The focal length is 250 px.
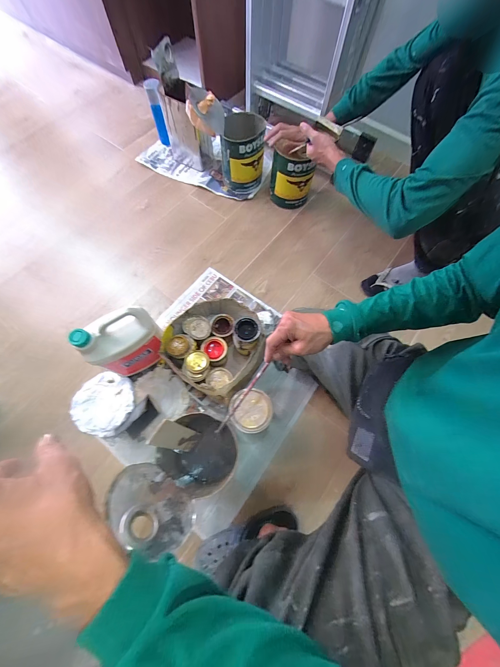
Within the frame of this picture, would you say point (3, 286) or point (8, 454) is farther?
point (3, 286)

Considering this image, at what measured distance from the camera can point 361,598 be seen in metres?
0.259

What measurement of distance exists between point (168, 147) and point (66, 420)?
115.6 centimetres

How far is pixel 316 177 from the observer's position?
104.5 centimetres

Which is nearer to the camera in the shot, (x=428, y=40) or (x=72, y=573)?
(x=72, y=573)

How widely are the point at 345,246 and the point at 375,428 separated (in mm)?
747

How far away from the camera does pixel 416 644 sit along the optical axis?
0.803ft

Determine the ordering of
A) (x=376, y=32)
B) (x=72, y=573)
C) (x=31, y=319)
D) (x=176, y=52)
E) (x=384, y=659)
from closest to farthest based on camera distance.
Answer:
1. (x=72, y=573)
2. (x=384, y=659)
3. (x=31, y=319)
4. (x=376, y=32)
5. (x=176, y=52)

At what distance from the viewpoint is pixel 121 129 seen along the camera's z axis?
45.67 inches

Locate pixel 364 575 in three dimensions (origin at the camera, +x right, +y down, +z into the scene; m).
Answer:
(0.128, 0.271, 0.280)

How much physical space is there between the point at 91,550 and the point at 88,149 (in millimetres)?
1498

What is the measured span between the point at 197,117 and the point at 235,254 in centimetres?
43.3

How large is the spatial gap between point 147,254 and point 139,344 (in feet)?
1.495

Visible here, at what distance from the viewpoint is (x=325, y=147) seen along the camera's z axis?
64.2cm

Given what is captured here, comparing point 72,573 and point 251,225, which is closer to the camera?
point 72,573

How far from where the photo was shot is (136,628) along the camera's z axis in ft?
0.514

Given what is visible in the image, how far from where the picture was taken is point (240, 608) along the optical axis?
7.87 inches

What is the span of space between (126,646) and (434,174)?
70.5cm

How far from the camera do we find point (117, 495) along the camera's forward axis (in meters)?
0.409

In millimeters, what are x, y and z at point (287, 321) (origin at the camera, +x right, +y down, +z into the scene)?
(59, -19, 396)

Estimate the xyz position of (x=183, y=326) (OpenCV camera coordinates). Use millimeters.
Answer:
(-194, -20, 735)

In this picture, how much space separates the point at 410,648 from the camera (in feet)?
0.789

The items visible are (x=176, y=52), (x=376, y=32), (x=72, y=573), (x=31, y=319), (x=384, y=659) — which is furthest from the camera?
(x=176, y=52)
